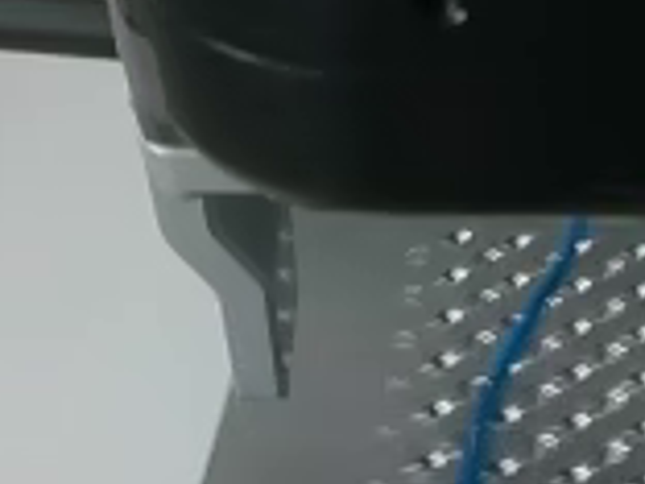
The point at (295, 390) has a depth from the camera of 37.0cm.
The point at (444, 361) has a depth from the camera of 37.9cm.
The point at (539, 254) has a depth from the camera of 41.3cm.
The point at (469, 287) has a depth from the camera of 40.2cm.
